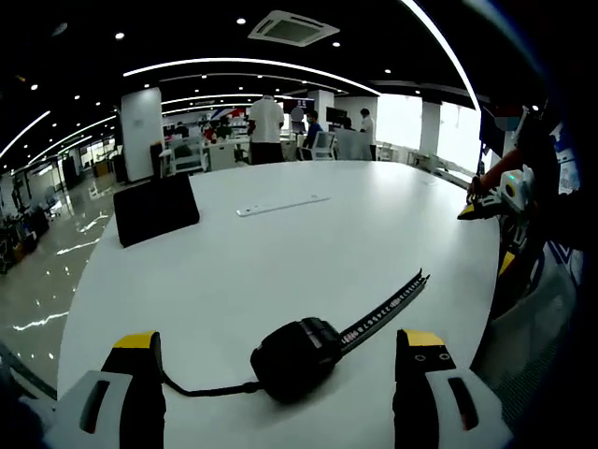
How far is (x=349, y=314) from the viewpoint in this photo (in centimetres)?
26.0

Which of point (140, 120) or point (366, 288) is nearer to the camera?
point (366, 288)

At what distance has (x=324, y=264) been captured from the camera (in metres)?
0.357

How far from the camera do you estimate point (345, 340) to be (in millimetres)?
219

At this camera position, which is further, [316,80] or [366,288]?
[316,80]

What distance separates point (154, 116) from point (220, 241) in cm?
457.6

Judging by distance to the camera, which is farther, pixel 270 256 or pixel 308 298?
pixel 270 256

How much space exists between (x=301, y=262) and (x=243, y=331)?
170 mm

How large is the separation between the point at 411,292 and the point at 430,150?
6.234 meters

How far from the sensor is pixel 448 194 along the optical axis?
910mm

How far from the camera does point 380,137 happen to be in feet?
18.684

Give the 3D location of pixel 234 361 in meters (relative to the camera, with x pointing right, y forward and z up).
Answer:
(-0.064, 0.196, -0.146)

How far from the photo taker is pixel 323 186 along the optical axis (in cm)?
77.0

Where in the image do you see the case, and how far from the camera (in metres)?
(297, 355), 0.138 metres

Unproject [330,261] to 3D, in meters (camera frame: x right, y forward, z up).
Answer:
(0.078, 0.366, -0.045)

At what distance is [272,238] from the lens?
42.7 cm

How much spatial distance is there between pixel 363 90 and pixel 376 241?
7.383 meters

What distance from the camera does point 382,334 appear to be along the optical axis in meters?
0.226
